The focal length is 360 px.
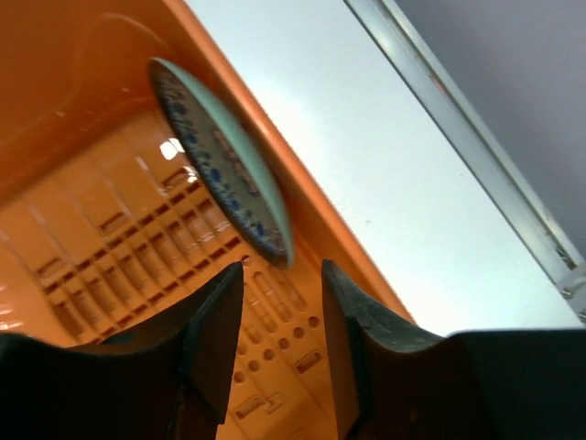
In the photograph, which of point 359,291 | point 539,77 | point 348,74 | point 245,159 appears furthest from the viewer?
point 348,74

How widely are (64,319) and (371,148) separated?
30.1 centimetres

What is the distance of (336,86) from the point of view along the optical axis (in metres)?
0.334

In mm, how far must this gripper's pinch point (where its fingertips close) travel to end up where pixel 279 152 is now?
52

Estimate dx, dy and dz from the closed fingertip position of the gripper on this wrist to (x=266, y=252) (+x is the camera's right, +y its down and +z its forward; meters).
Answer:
(-0.015, 0.003, 0.118)

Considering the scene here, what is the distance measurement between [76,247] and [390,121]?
0.294 m

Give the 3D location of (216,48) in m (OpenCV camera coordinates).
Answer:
(-0.036, -0.079, 0.163)

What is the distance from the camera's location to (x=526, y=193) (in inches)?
14.16

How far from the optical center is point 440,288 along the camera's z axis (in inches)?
13.09

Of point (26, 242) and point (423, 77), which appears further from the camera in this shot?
point (423, 77)

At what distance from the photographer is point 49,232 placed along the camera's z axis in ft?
0.961

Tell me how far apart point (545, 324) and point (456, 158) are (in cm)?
17.9

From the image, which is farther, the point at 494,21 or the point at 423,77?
the point at 423,77

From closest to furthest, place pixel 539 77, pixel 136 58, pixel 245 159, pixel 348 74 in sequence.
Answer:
pixel 245 159 < pixel 136 58 < pixel 539 77 < pixel 348 74

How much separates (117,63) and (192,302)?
0.213 meters

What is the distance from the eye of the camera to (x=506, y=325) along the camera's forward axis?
0.337m

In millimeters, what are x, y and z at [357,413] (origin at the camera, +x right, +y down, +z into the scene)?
(12, 36, 69)

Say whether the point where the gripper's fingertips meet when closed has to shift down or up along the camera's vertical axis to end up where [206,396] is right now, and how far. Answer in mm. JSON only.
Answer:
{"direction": "down", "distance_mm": 22}

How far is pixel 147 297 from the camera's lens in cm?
29.8

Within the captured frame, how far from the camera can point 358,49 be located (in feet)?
1.107

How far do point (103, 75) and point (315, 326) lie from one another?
0.250 m

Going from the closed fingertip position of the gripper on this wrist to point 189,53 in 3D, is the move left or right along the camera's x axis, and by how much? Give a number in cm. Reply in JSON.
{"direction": "left", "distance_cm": 4.8}

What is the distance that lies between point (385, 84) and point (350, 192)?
108mm

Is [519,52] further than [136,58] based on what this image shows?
Yes

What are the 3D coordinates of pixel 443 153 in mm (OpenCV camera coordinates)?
(140, -65, 339)

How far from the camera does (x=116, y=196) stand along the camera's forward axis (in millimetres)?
297

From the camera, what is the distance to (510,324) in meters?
0.337
